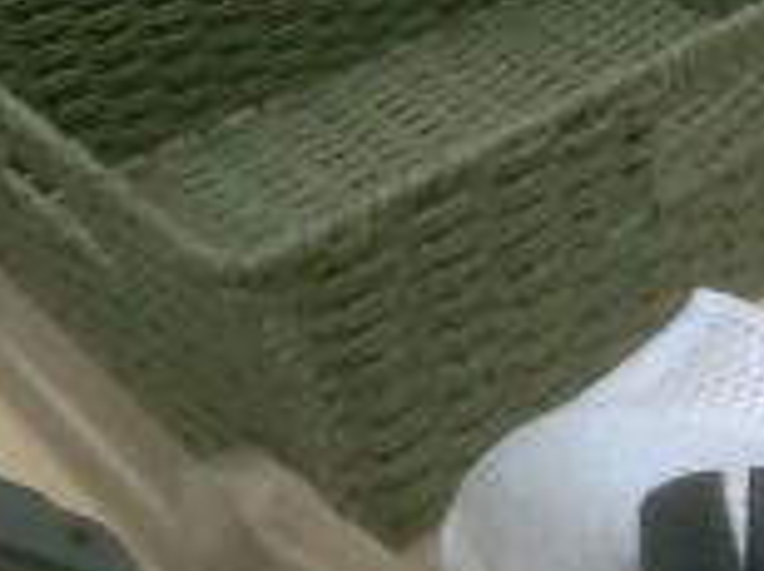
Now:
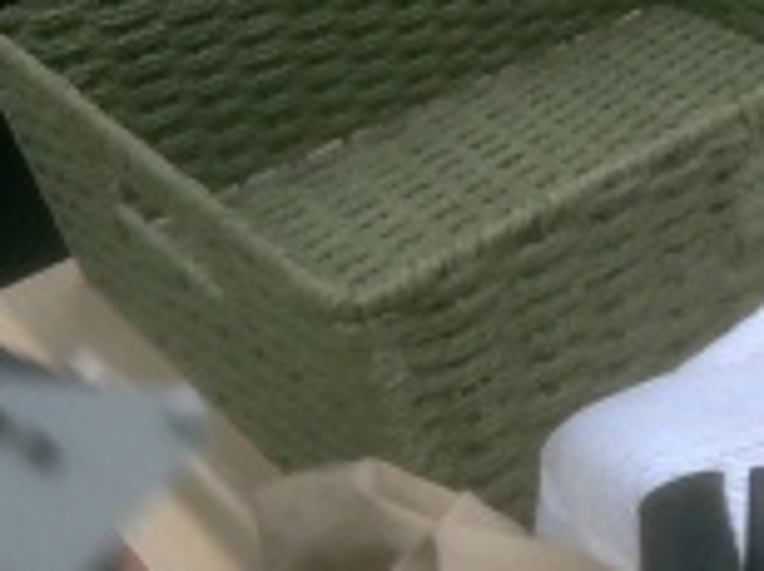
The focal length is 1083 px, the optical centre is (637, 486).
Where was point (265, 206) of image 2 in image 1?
[173, 176]
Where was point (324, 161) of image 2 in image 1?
[236, 129]
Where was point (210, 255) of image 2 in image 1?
[96, 221]
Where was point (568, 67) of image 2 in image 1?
[491, 32]
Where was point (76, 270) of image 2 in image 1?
out of view
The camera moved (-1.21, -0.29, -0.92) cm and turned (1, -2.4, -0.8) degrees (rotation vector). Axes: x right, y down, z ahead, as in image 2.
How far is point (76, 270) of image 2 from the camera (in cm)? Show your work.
Match in image 1: out of view, so can't triangulate
Depth by eye ≈ 46.7 cm
